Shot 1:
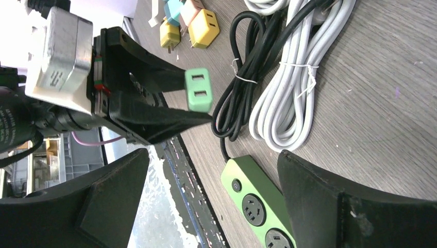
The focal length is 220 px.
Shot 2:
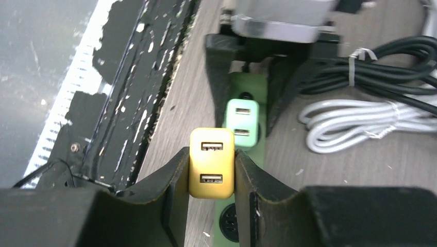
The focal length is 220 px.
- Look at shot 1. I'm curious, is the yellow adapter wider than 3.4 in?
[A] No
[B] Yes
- A
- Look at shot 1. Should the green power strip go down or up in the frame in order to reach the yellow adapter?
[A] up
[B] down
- A
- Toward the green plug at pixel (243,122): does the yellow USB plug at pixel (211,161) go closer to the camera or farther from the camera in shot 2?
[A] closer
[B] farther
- B
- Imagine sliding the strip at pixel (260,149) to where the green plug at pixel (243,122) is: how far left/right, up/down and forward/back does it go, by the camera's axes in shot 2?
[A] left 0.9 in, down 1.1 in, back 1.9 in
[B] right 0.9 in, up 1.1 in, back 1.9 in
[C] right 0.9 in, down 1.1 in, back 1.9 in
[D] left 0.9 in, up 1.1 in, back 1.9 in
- D
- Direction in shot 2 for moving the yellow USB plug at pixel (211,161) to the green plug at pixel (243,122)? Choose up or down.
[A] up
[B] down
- A
